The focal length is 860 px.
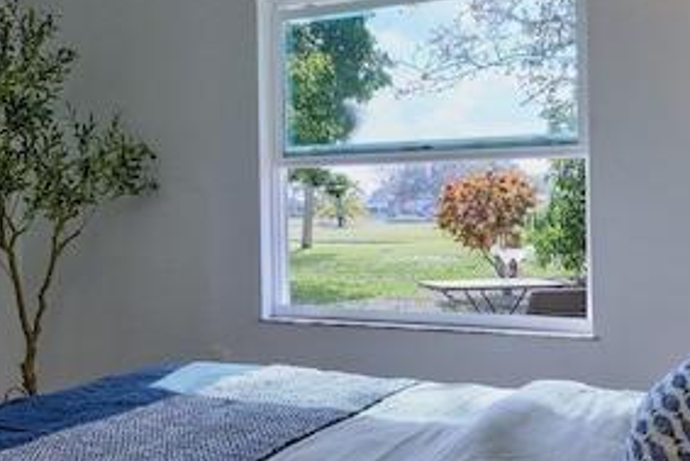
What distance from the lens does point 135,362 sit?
3.71 meters

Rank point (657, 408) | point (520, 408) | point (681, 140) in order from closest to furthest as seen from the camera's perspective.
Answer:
point (657, 408)
point (520, 408)
point (681, 140)

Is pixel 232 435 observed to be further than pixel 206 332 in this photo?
No

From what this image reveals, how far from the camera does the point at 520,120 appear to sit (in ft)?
10.5

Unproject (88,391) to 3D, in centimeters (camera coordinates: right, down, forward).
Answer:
(-62, 39, 204)

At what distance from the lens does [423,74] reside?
3.36 m

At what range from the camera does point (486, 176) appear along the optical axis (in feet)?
10.8

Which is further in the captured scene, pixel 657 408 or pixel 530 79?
pixel 530 79

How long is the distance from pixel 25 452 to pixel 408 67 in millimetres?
2315

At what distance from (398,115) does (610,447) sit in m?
2.13

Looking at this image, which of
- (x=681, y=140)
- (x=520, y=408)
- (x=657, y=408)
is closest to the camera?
(x=657, y=408)

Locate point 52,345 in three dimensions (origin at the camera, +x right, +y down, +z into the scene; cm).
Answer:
(-137, 53, 388)

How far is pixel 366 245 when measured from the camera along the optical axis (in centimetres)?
351

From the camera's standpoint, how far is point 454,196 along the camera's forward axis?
3341 mm

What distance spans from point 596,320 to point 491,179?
25.1 inches

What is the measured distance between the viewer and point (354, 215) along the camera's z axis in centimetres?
354

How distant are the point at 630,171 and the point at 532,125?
401mm

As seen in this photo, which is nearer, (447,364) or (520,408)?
(520,408)

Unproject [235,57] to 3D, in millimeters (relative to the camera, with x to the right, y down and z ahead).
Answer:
(-462, -722, 3520)

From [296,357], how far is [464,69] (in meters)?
1.30

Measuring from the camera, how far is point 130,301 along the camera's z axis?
12.2 ft

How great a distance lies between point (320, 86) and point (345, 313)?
937 millimetres

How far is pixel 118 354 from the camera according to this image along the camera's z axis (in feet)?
12.3
